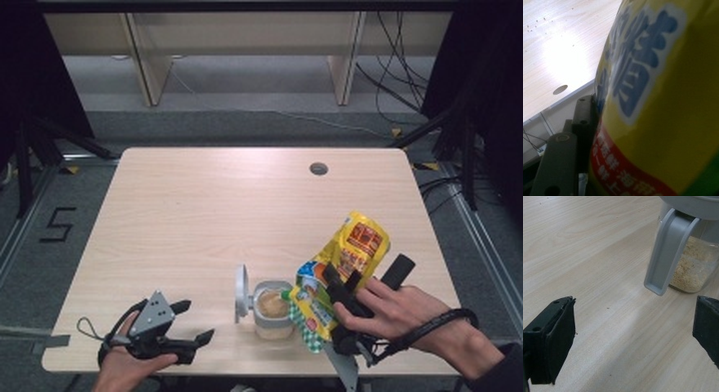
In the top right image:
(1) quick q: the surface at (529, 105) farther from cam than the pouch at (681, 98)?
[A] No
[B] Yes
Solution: [B]
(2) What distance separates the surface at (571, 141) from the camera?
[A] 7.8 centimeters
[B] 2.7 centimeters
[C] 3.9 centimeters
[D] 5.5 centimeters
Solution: [A]
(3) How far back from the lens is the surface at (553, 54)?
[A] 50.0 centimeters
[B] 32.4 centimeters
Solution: [B]
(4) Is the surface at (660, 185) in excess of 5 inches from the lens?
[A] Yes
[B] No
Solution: [B]
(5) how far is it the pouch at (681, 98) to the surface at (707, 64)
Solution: 1.1 centimeters
